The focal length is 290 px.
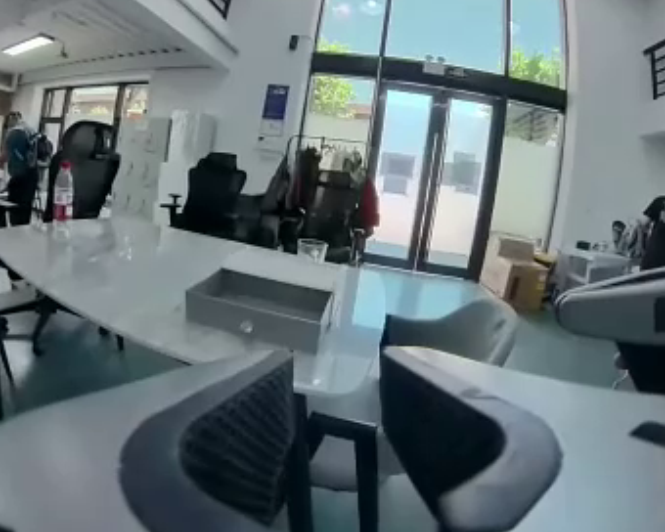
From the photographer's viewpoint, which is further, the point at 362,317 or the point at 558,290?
the point at 558,290

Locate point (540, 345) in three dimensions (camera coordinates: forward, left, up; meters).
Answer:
(2.199, -1.733, -0.732)

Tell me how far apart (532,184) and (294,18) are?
12.926 ft

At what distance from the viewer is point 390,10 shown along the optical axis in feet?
9.866

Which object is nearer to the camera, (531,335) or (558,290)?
(531,335)

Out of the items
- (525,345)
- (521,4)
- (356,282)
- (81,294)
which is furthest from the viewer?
(521,4)

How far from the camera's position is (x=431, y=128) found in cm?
338.7

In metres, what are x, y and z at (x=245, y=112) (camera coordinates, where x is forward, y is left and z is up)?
(3.372, 1.148, 1.946)

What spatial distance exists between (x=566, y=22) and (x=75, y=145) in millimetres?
5630

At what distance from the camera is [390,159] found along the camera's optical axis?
3553 mm

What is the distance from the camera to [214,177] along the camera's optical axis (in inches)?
103.54

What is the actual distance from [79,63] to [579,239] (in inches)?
316.90

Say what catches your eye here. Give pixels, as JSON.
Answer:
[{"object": "box", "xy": [263, 304]}]

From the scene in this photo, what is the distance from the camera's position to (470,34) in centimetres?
295.3

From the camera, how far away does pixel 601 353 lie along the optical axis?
2.032 metres

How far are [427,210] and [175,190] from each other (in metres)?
3.198

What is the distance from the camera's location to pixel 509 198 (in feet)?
11.369

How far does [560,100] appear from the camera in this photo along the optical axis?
2.986 meters
